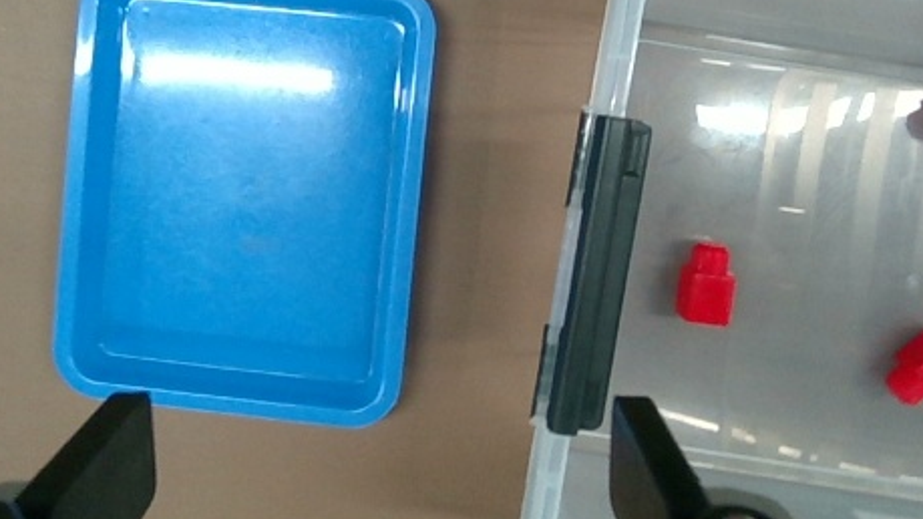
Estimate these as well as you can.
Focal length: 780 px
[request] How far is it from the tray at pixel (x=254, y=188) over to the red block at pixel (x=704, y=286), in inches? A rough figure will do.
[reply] 14 in
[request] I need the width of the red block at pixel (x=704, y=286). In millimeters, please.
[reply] Around 39 mm across.
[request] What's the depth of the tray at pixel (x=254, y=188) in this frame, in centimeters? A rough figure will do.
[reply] Roughly 60 cm from the viewpoint.
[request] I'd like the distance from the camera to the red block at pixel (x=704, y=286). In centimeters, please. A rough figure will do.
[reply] Close to 56 cm.
